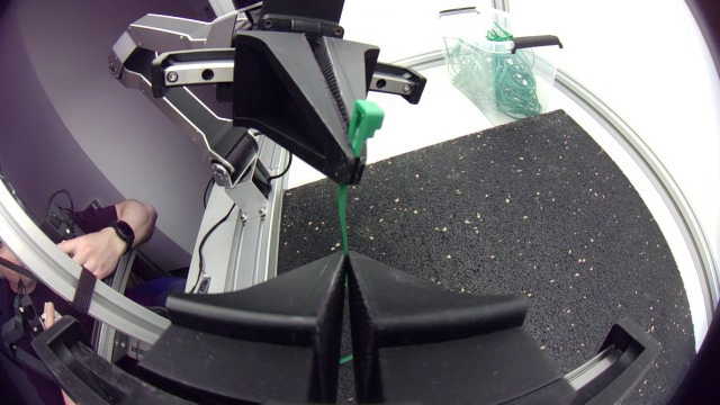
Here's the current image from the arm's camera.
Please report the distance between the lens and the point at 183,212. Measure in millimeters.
About 1394 mm
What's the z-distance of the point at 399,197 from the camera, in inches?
About 14.6 in
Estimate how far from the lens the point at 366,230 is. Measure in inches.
About 13.8 in
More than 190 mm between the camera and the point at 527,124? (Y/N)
Y
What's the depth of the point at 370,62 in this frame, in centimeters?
About 12.1 cm
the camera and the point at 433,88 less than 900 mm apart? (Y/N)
Y
